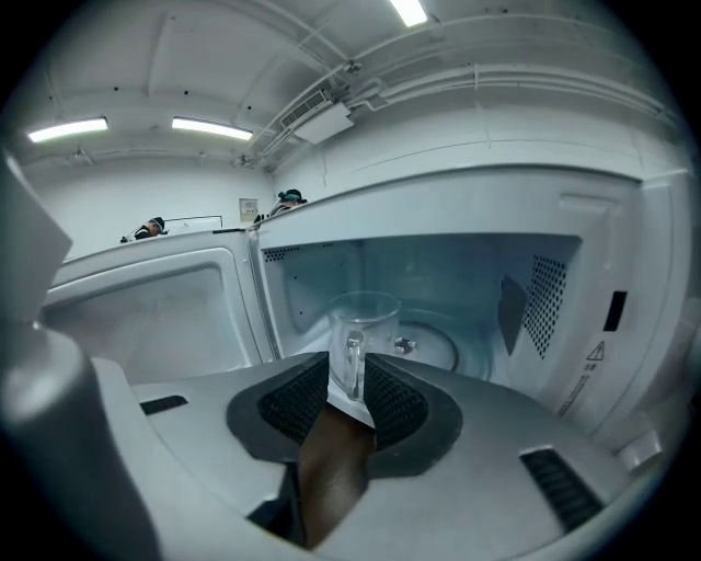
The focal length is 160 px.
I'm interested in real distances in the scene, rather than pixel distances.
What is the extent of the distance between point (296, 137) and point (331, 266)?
3734 mm

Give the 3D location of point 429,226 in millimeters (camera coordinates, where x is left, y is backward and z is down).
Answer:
(-43, -80, -25)

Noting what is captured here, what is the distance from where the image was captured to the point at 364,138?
2223 mm

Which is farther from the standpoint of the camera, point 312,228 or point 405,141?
point 405,141

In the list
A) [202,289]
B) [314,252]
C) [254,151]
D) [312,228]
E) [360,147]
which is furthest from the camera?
[254,151]

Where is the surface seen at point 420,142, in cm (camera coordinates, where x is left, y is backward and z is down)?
(-97.1, -178.4, -177.0)

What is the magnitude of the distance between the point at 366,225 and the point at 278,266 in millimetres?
169

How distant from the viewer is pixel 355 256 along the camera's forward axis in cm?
39.9

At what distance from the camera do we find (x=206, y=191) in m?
2.569

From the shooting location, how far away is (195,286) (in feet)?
0.518

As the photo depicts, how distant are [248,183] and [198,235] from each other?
14.301ft

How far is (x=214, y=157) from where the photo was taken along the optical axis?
246.0 centimetres

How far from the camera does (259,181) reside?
11.432 feet

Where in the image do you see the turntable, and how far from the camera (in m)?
(445,342), 0.247 m

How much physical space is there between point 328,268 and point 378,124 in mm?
2918

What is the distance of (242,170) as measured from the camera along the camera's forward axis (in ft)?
10.169

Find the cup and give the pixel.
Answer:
[363, 323]

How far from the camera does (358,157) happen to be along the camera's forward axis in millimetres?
2357

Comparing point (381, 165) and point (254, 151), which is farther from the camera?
point (254, 151)
